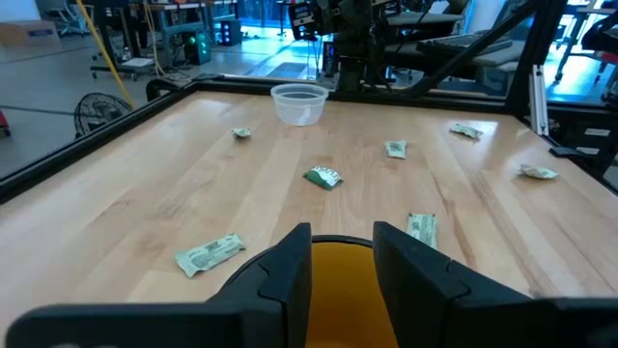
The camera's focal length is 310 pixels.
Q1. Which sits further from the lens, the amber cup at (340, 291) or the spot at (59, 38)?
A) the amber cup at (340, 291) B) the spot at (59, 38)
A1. B

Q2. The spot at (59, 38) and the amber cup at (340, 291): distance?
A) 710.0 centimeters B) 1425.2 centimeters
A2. A

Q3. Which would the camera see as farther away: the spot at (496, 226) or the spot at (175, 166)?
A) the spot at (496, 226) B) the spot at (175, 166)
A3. B

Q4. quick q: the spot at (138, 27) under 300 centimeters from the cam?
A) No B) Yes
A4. A

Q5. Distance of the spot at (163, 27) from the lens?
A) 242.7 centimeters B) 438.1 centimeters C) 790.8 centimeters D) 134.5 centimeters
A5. B

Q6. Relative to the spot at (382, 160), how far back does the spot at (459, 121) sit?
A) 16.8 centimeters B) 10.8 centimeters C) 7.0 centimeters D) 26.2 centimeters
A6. A

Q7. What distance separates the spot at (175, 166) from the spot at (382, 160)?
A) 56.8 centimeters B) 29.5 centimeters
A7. B

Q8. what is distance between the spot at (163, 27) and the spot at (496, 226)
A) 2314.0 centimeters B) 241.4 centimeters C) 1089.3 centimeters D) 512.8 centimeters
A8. D

